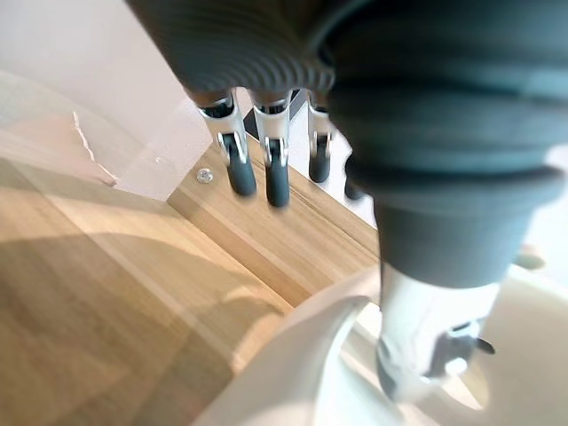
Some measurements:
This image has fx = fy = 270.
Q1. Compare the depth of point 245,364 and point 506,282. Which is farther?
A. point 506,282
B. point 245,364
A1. A

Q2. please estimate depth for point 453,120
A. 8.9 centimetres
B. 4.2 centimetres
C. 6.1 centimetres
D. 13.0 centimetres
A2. B

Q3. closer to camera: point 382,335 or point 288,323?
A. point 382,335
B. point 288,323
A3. A

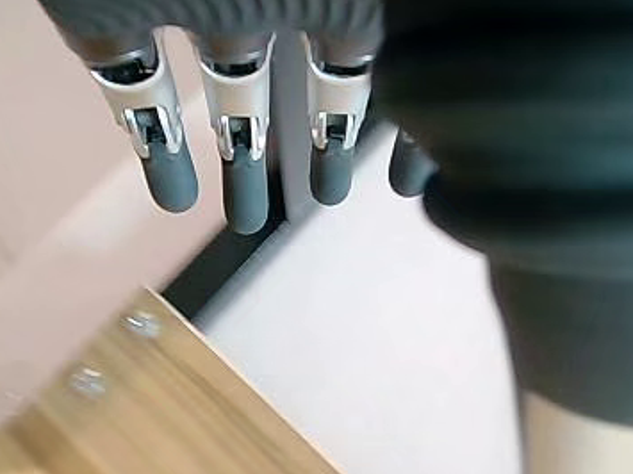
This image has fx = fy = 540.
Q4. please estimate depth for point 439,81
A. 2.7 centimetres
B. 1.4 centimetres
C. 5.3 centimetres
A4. C

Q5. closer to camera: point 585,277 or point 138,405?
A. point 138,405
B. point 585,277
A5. B

